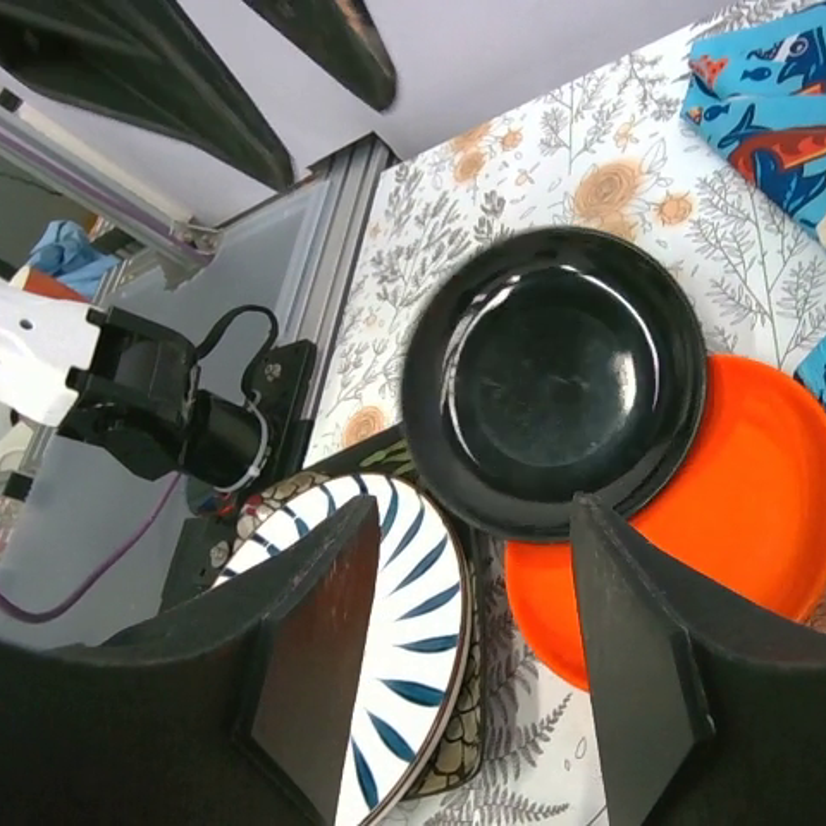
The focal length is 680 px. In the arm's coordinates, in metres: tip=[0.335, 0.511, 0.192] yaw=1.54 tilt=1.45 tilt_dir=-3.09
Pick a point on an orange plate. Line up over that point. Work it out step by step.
Orange plate: pixel (752, 511)
Going straight down, the gripper lands at: (717, 653)
Gap right in the image: about 0.029 m
Gap up in the image: about 0.048 m
Image right, in the arm's axes = (cos(yaw), sin(yaw)) = (cos(1.54), sin(1.54)) = (0.031, 1.000)
Image up, in the arm's axes = (-sin(yaw), cos(yaw)) = (-1.000, 0.031)
Move = gap right * image right + gap up * image up = 0.029 * (0.031, 1.000) + 0.048 * (-1.000, 0.031) = (-0.047, 0.030) m
Goal = tip + move = (0.335, 0.511) + (-0.047, 0.030) = (0.288, 0.541) m
Distance to move = sqrt((-0.047)^2 + 0.030^2) = 0.056 m
Lined up already (within 0.02 m)? 0.056 >= 0.02, so no
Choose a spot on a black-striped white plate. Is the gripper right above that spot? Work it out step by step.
Black-striped white plate: pixel (420, 620)
Going straight down, the gripper lands at: (717, 653)
Gap right in the image: about -0.137 m
Gap up in the image: about 0.031 m
Image right, in the arm's axes = (cos(yaw), sin(yaw)) = (cos(1.54), sin(1.54)) = (0.031, 1.000)
Image up, in the arm's axes = (-sin(yaw), cos(yaw)) = (-1.000, 0.031)
Move = gap right * image right + gap up * image up = -0.137 * (0.031, 1.000) + 0.031 * (-1.000, 0.031) = (-0.035, -0.136) m
Goal = tip + move = (0.335, 0.511) + (-0.035, -0.136) = (0.300, 0.375) m
Distance to move = sqrt((-0.035)^2 + (-0.136)^2) = 0.140 m
Lined up (within 0.02 m)? 0.140 >= 0.02, so no
